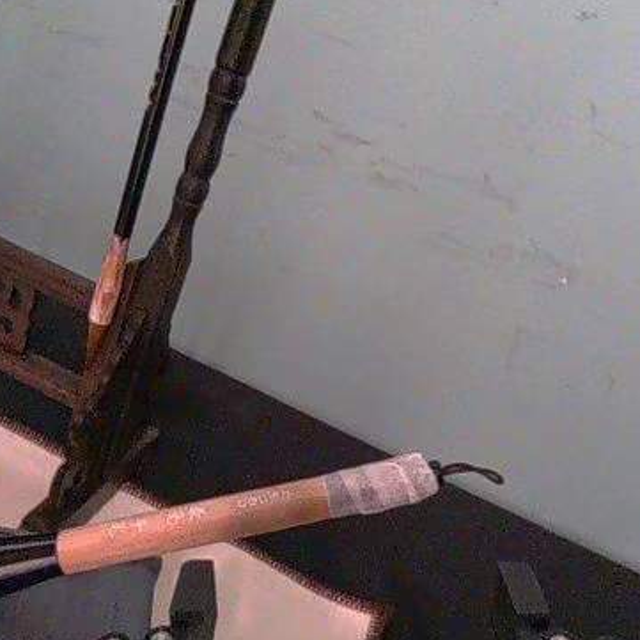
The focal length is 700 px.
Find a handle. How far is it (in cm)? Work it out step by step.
Pixel: (376, 486)
Edges: (57, 557), (435, 474)
Apparent size = sqrt((435 - 57)^2 + (557 - 474)^2) = 387 px
True size: about 11.4 cm
Distance = focal length * true size / apparent size = 700 * 11.4 / 387 = 20.6 cm
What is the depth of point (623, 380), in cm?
42.4
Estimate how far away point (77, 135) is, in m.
0.47
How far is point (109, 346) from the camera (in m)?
0.28
